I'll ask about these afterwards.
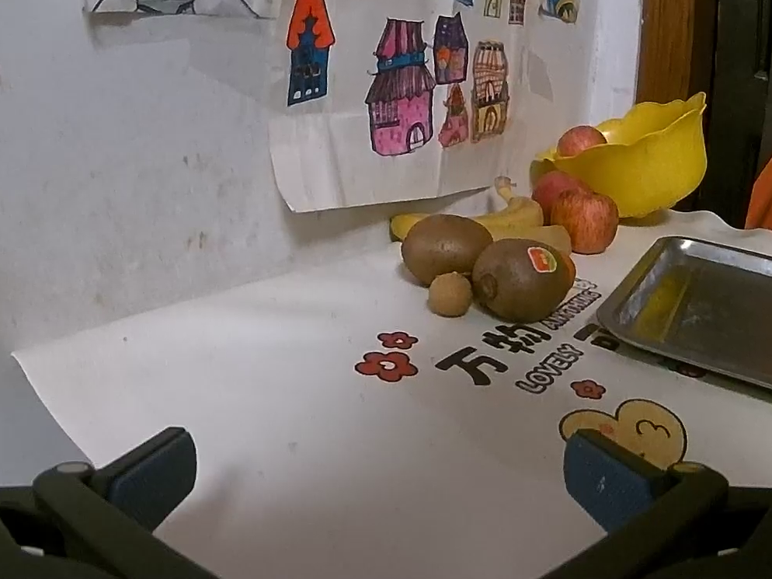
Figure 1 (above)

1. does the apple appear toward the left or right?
Right
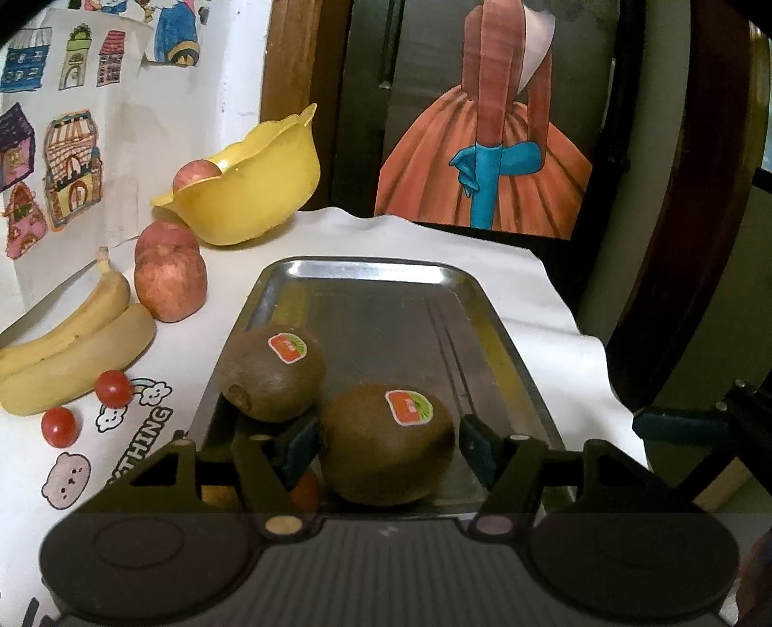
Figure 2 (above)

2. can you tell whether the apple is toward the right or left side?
Left
